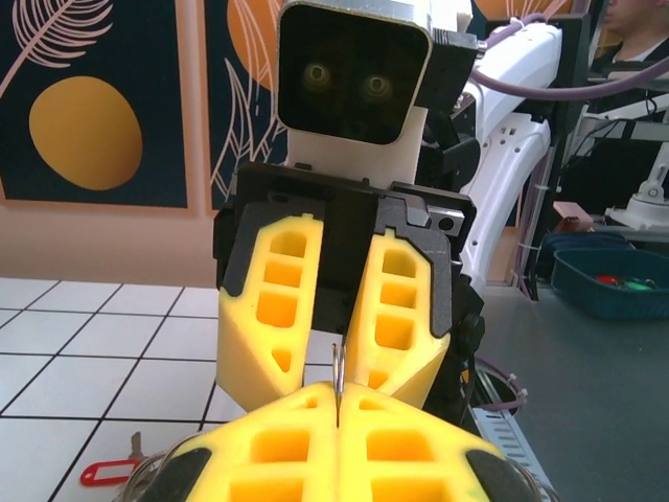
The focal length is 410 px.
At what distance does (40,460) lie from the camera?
363mm

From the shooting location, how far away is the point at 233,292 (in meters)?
0.112

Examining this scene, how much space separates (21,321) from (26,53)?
403mm

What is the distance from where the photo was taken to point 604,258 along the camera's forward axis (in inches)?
30.94

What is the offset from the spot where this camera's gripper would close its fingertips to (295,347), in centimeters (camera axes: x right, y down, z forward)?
(-1.1, -1.0, 1.2)

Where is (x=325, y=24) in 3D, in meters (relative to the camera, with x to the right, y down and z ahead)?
(-0.002, -0.062, 0.112)

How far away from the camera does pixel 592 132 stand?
2.236 feet

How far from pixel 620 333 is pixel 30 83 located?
999mm

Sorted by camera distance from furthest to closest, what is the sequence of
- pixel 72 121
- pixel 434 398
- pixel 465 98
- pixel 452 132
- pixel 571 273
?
pixel 571 273
pixel 72 121
pixel 434 398
pixel 465 98
pixel 452 132

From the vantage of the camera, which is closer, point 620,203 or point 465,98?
point 465,98

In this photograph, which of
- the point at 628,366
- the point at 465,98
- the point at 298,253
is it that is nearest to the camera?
the point at 298,253

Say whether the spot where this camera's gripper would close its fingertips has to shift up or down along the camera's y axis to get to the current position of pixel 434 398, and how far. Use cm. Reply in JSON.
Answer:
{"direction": "down", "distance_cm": 11.9}

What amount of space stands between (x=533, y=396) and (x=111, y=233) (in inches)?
27.67

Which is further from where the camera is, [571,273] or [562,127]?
[571,273]

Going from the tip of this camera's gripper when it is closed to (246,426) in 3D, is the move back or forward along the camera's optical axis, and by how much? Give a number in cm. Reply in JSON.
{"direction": "back", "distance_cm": 2.2}

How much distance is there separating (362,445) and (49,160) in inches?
31.42

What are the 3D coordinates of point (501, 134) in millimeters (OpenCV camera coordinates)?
(179, -126, 437)

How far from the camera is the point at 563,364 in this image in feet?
1.815

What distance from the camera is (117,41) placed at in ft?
2.033

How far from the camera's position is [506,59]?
1.155 feet

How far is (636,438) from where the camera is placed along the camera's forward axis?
437mm

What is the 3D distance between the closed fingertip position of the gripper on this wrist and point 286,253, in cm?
5.6

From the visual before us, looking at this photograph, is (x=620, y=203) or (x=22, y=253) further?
(x=620, y=203)

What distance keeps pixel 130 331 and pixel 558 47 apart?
0.593 metres

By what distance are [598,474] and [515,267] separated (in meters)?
0.418

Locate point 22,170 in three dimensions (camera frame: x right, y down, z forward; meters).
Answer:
(-0.519, -0.138, 0.685)

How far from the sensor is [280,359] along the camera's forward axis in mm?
106
